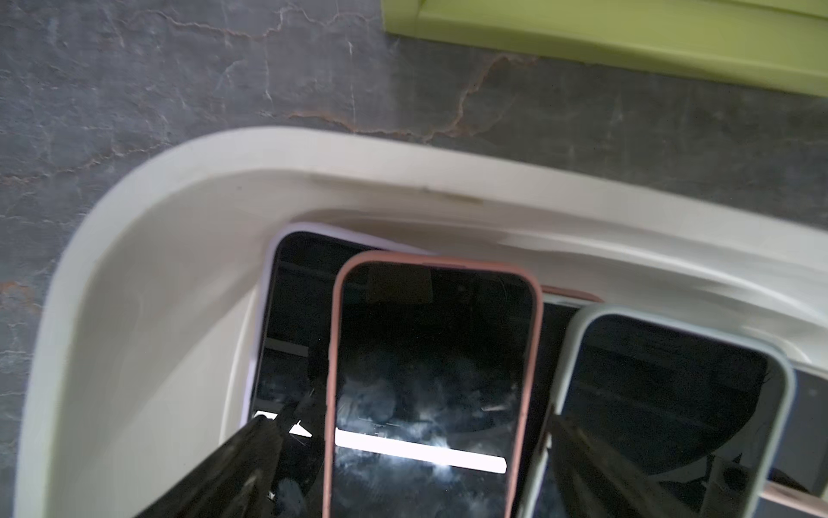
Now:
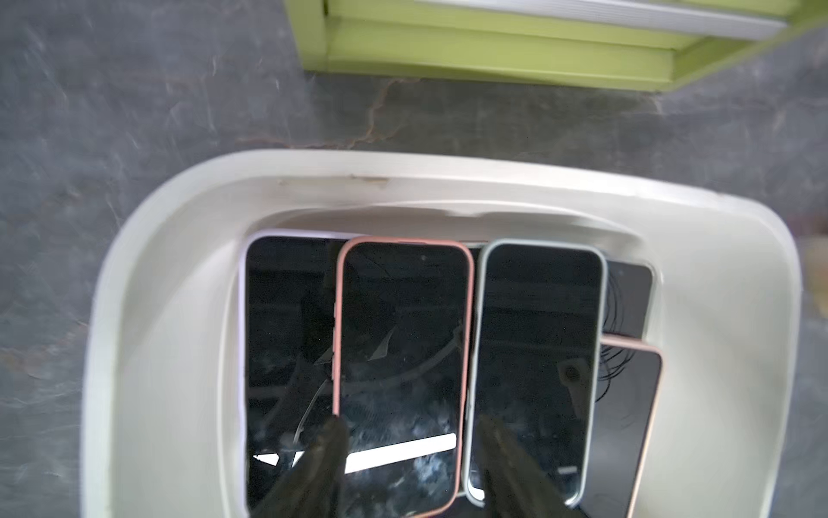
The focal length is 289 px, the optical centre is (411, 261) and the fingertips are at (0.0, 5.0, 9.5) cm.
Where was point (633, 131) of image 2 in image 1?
out of view
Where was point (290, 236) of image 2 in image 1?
[332, 236]
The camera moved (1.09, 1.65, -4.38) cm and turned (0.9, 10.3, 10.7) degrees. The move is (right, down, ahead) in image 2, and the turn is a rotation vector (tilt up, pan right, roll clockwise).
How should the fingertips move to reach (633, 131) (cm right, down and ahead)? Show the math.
Same point in image 1: out of view, so can't triangulate
Depth by eye ~ 22.7 cm
Right of the camera ~ 17.5 cm
Down from the camera ~ -9.6 cm
From the fingertips = (right, down, depth) - fingertips = (17.5, -9.6, 22.7) - (0.0, 5.0, 9.5) = (17.5, -14.6, 13.2) cm
Between the fingers? no
